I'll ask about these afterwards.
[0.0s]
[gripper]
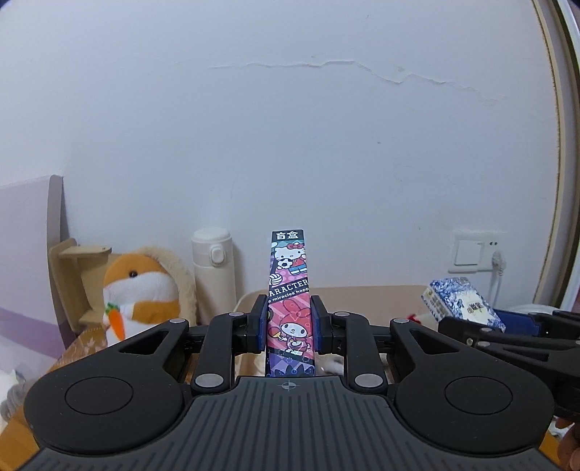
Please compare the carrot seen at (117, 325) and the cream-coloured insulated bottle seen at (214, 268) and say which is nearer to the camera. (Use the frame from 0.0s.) The nearer one is the carrot.
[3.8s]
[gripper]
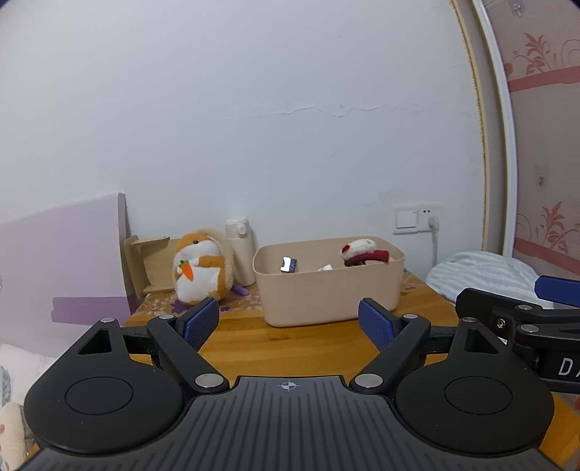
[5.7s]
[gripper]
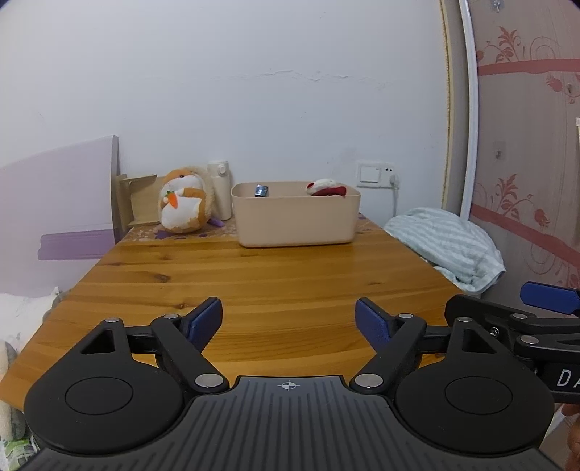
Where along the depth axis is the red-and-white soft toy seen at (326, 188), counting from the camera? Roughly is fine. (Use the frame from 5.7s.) The camera is 59 cm from the red-and-white soft toy seen at (326, 188).
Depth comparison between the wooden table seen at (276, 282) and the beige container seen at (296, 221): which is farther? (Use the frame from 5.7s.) That would be the beige container.
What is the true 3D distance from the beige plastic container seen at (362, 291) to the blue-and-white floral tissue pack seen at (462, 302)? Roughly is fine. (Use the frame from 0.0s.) Straight line: 21 cm.
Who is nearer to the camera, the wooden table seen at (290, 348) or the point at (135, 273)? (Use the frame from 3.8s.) The wooden table seen at (290, 348).
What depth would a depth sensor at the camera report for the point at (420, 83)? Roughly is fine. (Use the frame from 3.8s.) The point at (420, 83) sits about 67 cm away.
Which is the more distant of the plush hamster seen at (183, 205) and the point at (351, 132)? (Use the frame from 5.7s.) I think the point at (351, 132).
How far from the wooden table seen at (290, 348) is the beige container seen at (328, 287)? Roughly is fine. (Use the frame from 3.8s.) They're about 13 cm apart.
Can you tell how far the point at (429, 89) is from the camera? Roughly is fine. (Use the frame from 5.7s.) About 80 cm.
